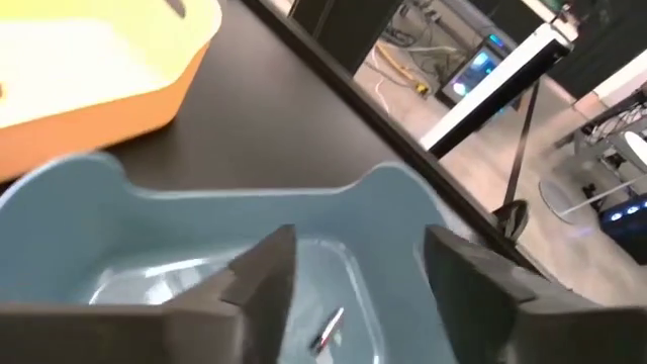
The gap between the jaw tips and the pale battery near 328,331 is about 20.8 centimetres.
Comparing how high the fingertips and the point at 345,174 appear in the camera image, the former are lower.
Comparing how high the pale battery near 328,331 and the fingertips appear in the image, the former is lower.
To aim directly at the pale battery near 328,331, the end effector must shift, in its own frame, down.
